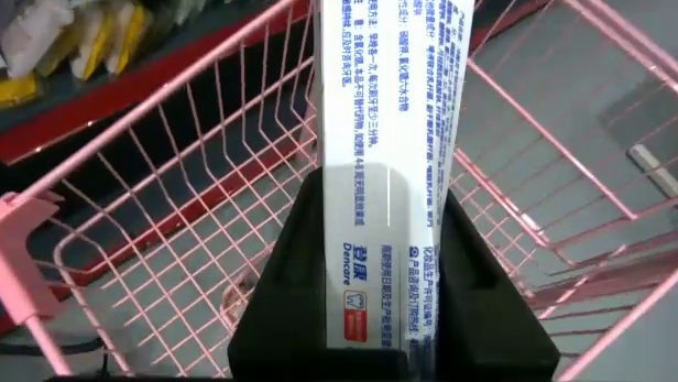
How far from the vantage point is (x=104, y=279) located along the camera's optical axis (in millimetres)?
893

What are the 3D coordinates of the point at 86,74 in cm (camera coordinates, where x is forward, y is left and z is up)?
(51.9, 36.3, 16.7)

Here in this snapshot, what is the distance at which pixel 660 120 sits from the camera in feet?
4.046

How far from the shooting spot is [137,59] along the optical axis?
53.7 cm

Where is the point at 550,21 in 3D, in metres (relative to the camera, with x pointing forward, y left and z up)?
(1.305, -0.758, 0.609)

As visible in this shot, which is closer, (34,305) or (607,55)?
(34,305)

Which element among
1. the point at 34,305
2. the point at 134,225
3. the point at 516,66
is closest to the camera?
the point at 34,305

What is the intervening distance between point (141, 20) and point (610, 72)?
1462 mm

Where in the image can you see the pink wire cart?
(156, 187)

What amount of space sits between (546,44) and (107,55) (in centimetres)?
134.5

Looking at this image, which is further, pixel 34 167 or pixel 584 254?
pixel 584 254

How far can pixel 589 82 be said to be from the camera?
4.135 feet

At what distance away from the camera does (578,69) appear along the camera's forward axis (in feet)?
4.170

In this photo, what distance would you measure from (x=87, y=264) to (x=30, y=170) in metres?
0.367

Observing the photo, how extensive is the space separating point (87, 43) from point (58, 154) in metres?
0.180

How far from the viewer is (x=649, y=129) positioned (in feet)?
4.004

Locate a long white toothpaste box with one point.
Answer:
[384,149]

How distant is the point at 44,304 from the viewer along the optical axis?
0.246 m

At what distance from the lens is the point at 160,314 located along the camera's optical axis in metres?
0.885
